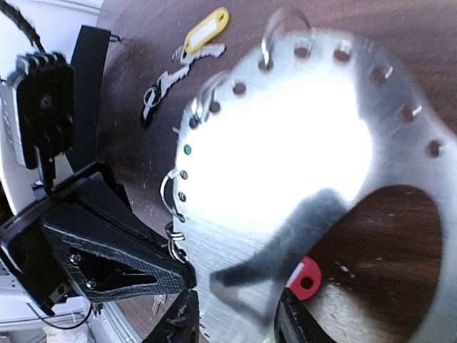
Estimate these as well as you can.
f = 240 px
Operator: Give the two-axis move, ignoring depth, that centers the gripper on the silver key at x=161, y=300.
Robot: 7.3 centimeters left, 11.9 centimeters down
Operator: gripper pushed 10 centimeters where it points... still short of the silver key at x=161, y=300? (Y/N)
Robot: N
